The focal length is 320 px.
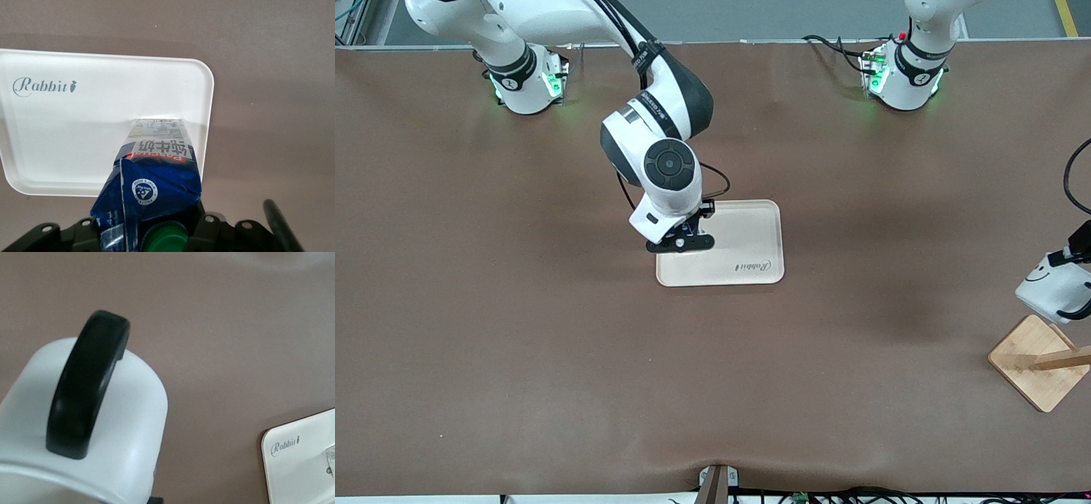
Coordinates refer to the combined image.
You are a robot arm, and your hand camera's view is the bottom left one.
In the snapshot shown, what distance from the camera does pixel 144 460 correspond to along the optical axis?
0.478 feet

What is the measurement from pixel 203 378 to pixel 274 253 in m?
0.33

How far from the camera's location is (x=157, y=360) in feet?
1.80

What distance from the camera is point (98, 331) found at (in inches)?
4.80

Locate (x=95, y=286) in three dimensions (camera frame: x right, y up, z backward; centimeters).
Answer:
(-11.3, 14.3, -51.2)

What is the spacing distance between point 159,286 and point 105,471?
0.48 meters

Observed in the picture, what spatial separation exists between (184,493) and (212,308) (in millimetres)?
344

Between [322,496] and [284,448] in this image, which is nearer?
[284,448]

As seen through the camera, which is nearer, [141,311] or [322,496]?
[141,311]

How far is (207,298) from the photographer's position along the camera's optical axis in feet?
2.00

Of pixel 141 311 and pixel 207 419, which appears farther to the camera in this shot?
pixel 207 419

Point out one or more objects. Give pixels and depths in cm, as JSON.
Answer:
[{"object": "cup", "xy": [72, 444], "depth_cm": 11.4}, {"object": "tray", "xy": [300, 477], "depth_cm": 68.2}]

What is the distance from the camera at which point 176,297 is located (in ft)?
1.90

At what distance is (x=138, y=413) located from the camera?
15.1 cm

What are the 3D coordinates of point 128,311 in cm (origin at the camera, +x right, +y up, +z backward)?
(-6.5, 10.8, -53.3)

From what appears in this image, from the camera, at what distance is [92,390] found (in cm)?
11.0

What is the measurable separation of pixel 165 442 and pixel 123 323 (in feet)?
1.43

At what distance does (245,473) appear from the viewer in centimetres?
61.7
